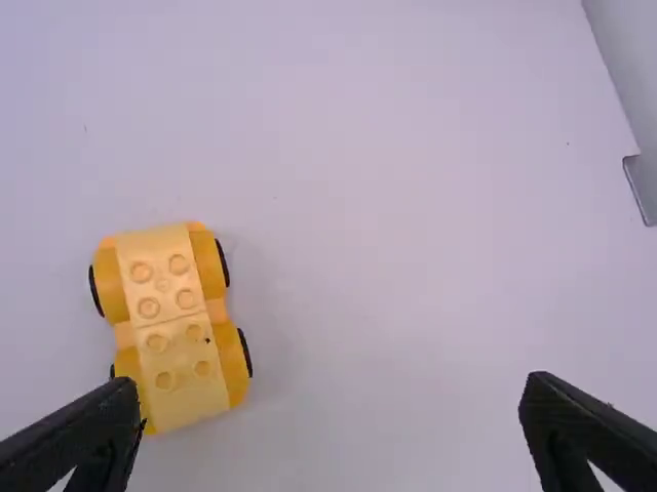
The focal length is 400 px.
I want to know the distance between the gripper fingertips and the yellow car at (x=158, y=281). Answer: 114 mm
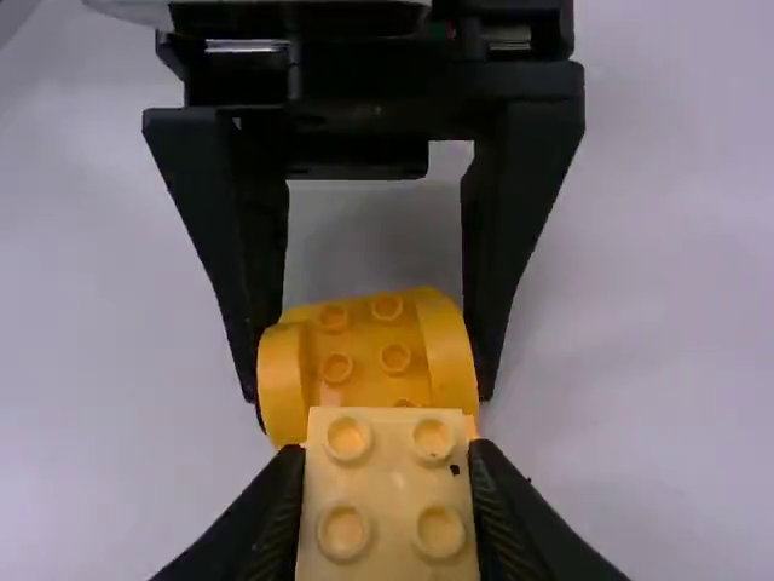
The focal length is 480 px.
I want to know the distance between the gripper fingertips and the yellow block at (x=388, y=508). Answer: 9 mm
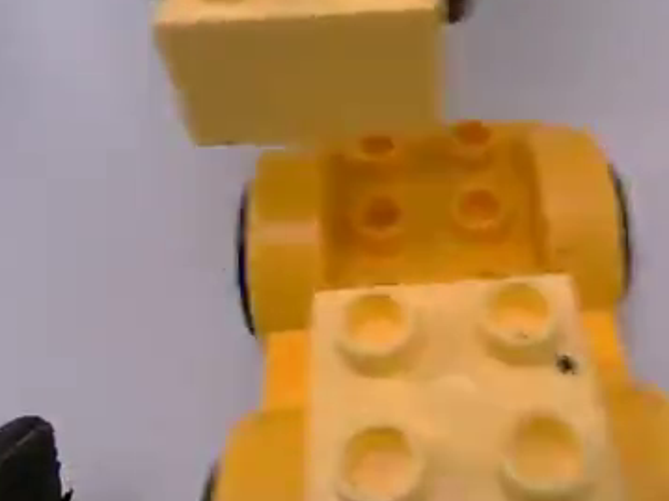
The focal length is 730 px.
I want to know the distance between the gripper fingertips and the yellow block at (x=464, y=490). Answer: 26 mm
